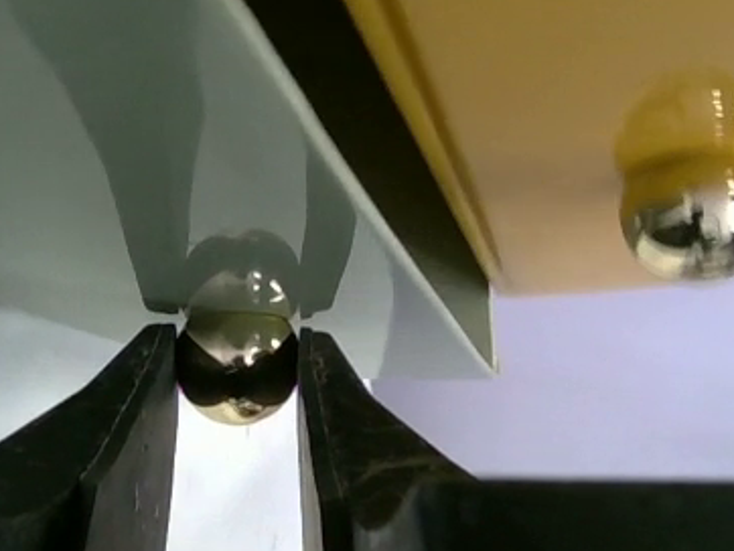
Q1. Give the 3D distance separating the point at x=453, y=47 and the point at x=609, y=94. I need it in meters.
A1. 0.024

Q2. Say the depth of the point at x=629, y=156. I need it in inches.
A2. 4.7

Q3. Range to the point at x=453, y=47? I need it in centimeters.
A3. 8.9

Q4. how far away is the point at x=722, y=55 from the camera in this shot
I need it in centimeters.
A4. 9.4

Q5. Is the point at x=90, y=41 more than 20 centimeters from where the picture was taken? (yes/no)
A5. No.

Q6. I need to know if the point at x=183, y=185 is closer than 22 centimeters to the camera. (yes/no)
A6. Yes.

